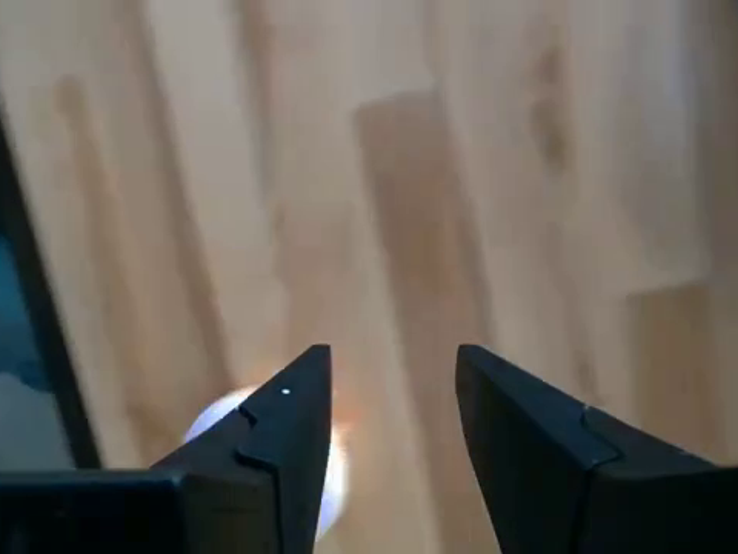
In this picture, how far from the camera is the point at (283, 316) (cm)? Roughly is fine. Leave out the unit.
25

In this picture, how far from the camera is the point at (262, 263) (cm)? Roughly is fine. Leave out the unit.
25

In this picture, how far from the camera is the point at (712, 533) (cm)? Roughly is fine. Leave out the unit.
4

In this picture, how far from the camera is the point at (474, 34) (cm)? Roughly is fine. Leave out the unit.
21

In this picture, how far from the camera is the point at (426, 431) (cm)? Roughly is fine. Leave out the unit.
25

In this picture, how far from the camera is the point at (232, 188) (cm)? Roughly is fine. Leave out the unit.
24

